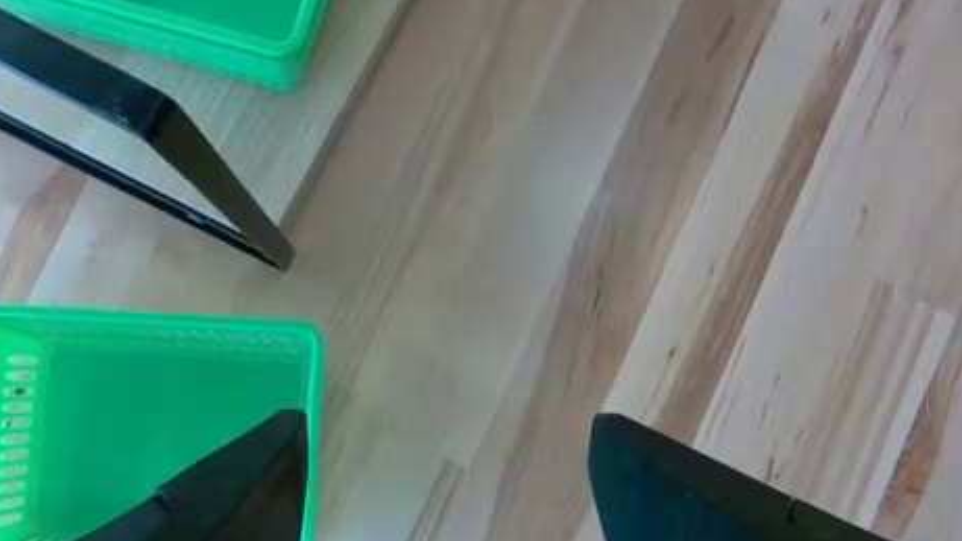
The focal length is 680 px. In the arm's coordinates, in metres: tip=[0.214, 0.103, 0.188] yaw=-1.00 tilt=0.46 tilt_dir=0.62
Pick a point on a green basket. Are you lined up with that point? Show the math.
Green basket: at (88, 397)
Going straight down, the gripper lands at: (437, 418)
Gap right in the image ~ -0.162 m
Gap up in the image ~ 0.010 m
Image right, in the arm's axes = (cos(yaw), sin(yaw)) = (cos(-1.00), sin(-1.00)) = (0.540, -0.841)
Image up, in the arm's axes = (-sin(yaw), cos(yaw)) = (0.841, 0.540)
Move = gap right * image right + gap up * image up = -0.162 * (0.540, -0.841) + 0.010 * (0.841, 0.540) = (-0.079, 0.142) m
Goal = tip + move = (0.214, 0.103) + (-0.079, 0.142) = (0.135, 0.245) m
Length of the move = sqrt((-0.079)**2 + 0.142**2) = 0.162 m
Lined up (within 0.02 m)? 0.162 >= 0.02, so no
